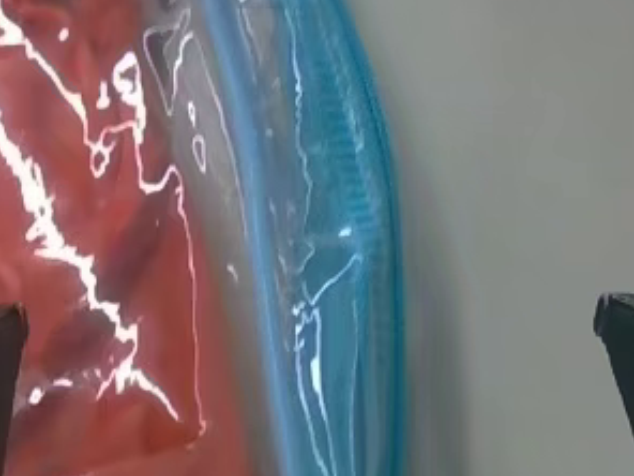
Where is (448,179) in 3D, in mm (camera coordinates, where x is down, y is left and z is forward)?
(-10, -23, 157)

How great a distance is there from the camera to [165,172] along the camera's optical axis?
5.52 inches

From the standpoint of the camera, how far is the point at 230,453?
0.392ft

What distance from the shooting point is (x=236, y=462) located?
0.119 meters

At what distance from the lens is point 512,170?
16.0 centimetres

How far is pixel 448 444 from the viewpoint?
0.442 feet

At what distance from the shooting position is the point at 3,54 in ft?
0.485

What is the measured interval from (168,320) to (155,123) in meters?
0.037

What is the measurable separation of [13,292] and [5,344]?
41 millimetres

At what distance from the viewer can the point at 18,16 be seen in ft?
0.497

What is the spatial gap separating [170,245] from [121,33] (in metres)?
0.045

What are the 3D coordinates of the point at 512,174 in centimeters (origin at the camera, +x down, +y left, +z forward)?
(-1.1, -3.5, 16.0)

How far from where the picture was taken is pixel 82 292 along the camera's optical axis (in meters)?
0.129

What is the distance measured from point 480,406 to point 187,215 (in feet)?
0.185

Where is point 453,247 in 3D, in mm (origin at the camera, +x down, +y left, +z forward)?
(2, -23, 150)

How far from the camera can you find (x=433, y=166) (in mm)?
158

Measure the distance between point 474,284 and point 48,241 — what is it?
0.235 ft
